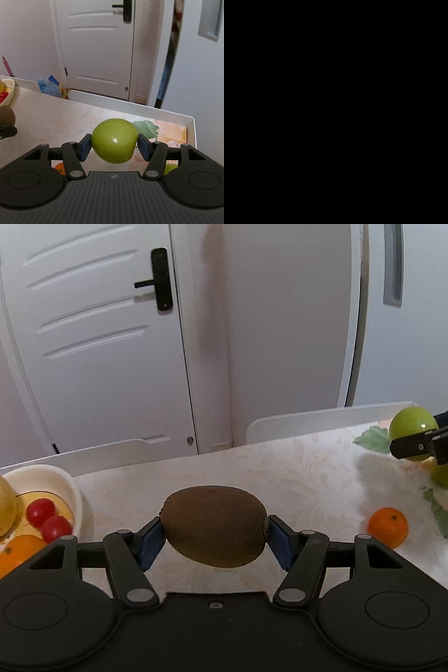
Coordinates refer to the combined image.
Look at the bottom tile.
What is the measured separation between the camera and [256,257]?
1.736 ft

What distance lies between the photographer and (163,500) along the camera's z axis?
0.243 m

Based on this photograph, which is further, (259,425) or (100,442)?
(100,442)

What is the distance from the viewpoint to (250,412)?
3.126 feet

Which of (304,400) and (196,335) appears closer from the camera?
(304,400)

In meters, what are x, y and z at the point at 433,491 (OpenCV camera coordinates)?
(0.247, 0.047, 0.224)

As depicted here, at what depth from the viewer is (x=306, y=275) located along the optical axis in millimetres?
364

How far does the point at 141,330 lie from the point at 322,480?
3.198 feet

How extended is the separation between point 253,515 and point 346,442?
22.9 centimetres

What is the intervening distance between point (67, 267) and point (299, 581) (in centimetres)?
118.8

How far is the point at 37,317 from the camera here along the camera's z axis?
77.1cm

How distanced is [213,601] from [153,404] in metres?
1.177

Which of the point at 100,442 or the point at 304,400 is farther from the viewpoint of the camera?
the point at 100,442

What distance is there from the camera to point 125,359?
100.6 cm

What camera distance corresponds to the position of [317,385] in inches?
17.35

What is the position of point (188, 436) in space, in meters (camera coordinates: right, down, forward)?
(-0.181, -0.058, 1.315)

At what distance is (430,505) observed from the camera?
21.0 cm
